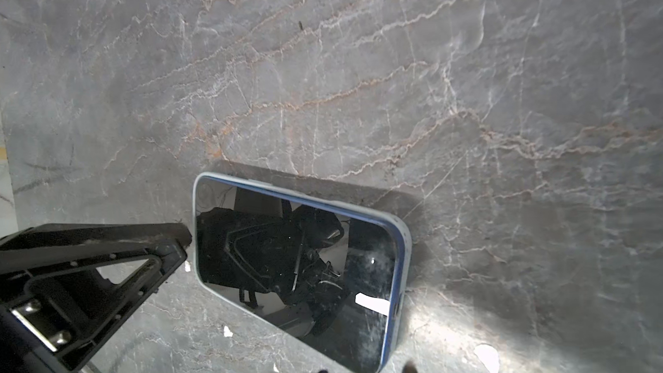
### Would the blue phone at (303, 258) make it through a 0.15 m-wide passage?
Yep

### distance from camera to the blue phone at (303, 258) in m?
0.144

